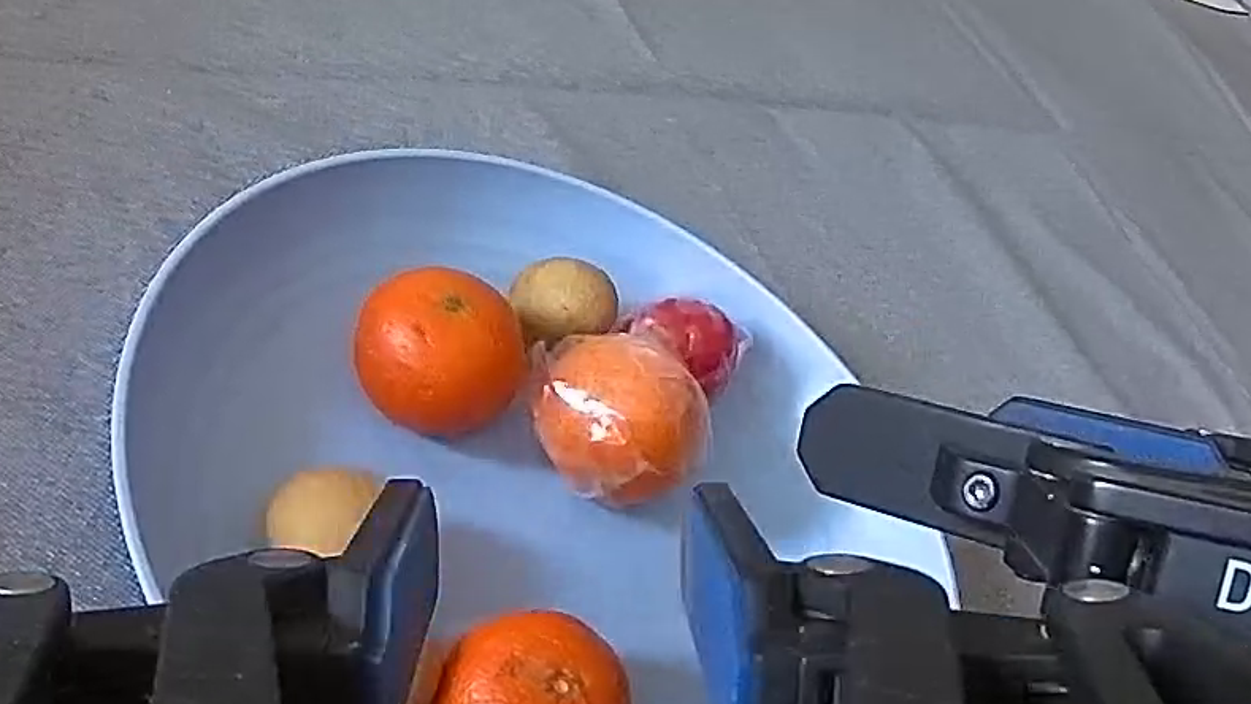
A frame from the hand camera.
In a mirrored copy of this image, which would be further left, the red fruit at <693, 330> or the small orange fruit at <438, 338>?
the red fruit

Suppose someone rolled the red fruit at <693, 330> directly at the small orange fruit at <438, 338>. Would it head toward the left or right of the photo?
left

